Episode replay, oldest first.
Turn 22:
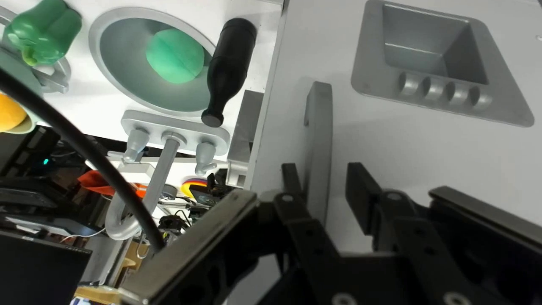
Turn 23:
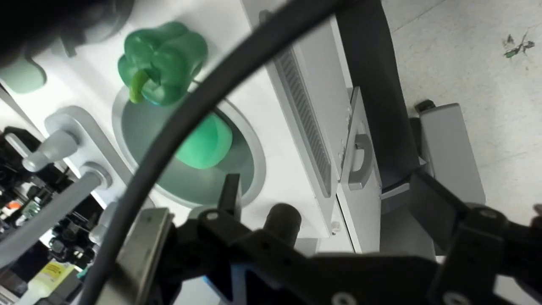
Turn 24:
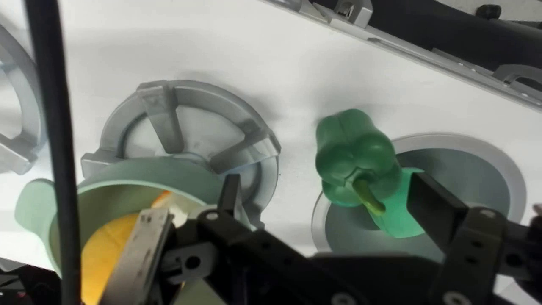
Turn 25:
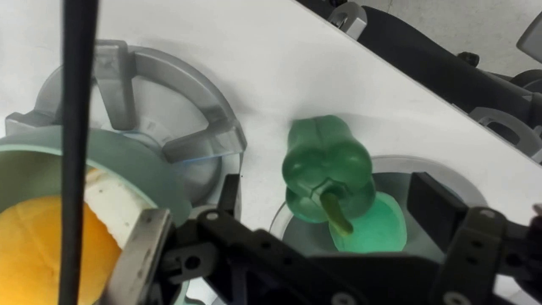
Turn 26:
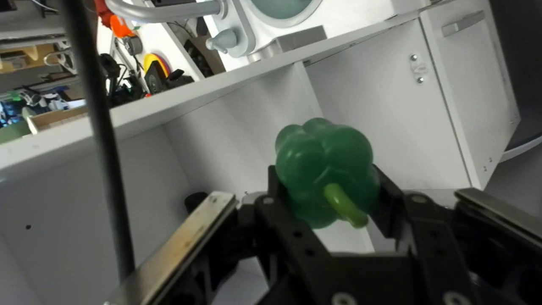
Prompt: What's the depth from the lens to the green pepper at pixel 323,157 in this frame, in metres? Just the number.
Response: 0.136

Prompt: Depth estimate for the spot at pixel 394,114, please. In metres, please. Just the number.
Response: 0.466

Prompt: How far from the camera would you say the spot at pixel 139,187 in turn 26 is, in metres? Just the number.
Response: 0.422

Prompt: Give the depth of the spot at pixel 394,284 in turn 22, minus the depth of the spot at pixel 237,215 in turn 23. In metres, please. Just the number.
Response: -0.058

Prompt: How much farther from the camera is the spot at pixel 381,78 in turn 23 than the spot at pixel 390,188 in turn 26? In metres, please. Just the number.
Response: 0.465

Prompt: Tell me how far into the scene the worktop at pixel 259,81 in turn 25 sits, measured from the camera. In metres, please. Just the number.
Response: 0.179

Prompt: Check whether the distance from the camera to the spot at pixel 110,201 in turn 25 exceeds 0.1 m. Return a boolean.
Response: True

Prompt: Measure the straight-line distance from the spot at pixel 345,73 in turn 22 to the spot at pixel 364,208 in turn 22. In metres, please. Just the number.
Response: 0.132

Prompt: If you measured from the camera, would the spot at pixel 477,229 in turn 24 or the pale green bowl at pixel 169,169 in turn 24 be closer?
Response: spot at pixel 477,229 in turn 24

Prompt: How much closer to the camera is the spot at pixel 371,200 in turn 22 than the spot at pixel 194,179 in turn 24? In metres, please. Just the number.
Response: 0.040

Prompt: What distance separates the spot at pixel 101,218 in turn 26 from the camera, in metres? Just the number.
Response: 0.386

